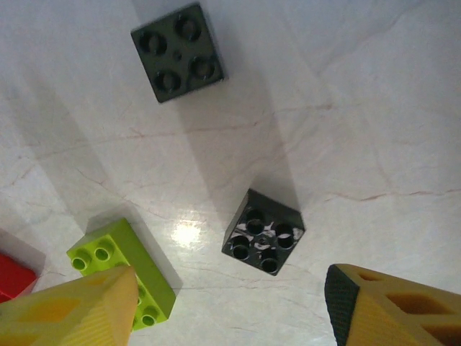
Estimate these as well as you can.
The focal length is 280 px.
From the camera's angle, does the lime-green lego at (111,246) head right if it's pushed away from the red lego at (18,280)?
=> yes
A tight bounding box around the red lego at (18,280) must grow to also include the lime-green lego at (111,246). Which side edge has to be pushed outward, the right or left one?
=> right
